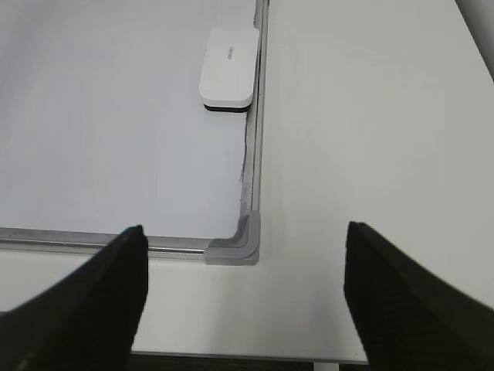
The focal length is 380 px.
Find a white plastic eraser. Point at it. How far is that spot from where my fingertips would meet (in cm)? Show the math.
Where the fingertips would meet: at (245, 250), depth ~ 12.1 cm
White plastic eraser: at (228, 67), depth ~ 44.7 cm
Ahead = object depth - fingertip depth = 44.7 - 12.1 = 32.6 cm
Right of the fingertips ~ -2.2 cm
Down from the fingertips ~ -14.8 cm
Distance = sqrt(ahead**2 + right**2 + down**2) = sqrt(32.6**2 + (-2.2)**2 + (-14.8)**2) = 35.9 cm
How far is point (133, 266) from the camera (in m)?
0.10
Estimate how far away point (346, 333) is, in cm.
30.6
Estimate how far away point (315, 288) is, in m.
0.33
